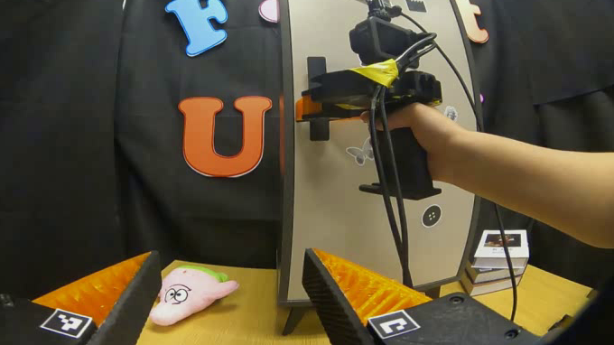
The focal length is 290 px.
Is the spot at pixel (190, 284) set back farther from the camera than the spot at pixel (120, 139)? Nope
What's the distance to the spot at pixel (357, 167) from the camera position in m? The camera is 0.457 metres from the spot at pixel (357, 167).
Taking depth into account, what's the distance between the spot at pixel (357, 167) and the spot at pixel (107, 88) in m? About 0.830 metres.
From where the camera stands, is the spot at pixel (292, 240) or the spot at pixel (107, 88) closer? Should be the spot at pixel (292, 240).
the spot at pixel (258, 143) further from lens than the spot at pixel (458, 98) Yep
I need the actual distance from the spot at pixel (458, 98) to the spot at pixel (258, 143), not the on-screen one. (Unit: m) 0.594 metres
